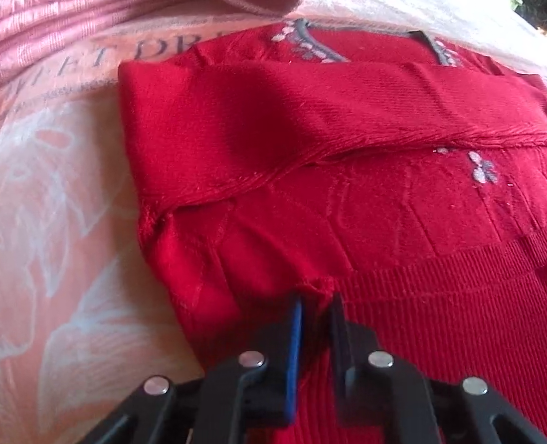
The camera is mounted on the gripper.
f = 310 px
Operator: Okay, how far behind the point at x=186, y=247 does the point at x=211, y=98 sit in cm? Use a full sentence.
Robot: Compared with the point at x=186, y=247, the point at x=211, y=98 is farther from the lens by 5.1 cm.
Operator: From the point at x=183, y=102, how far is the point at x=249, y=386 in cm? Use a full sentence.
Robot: From the point at x=183, y=102 to the point at x=249, y=386 it is 17.9 cm.
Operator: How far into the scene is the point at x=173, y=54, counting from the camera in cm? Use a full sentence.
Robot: The range from the camera to the point at x=173, y=54 is 24.2 cm.
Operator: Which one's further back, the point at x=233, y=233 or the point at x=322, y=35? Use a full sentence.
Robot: Measured from the camera, the farther of the point at x=233, y=233 and the point at x=322, y=35 is the point at x=322, y=35.
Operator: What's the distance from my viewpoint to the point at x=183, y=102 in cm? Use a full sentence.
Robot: Seen from the camera, the point at x=183, y=102 lies at a depth of 19.0 cm.
